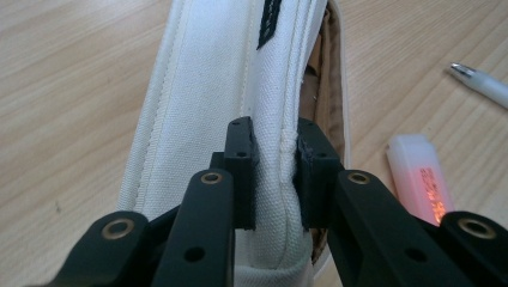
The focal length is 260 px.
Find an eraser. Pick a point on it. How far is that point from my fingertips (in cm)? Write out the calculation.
Where the fingertips would meet: pixel (277, 148), depth ≈ 11.2 cm
Eraser: pixel (422, 191), depth ≈ 13.6 cm
Forward = object depth − fingertip depth = 13.6 − 11.2 = 2.4 cm
Right of the fingertips ≈ 7.9 cm
Down from the fingertips ≈ 2.4 cm
Straight-line distance = √(forward² + right² + down²) = √(2.4² + 7.9² + 2.4²) = 8.6 cm
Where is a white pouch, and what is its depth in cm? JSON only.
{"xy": [261, 65], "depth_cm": 11.6}
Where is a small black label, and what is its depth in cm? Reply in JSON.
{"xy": [268, 20], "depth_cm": 12.7}
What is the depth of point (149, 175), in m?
0.135
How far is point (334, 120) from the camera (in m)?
0.161
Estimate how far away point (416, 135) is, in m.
0.150
